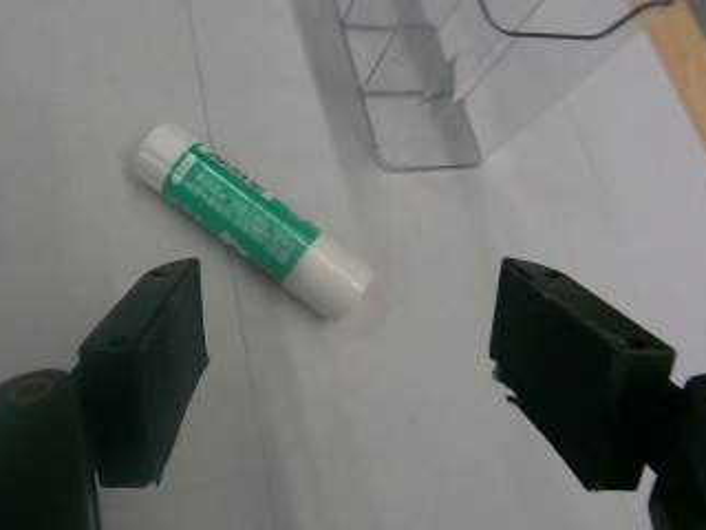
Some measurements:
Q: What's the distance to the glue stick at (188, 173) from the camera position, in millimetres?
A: 172 mm.
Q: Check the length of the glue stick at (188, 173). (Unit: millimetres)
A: 95 mm.
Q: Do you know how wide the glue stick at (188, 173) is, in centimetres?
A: 2.3 cm.
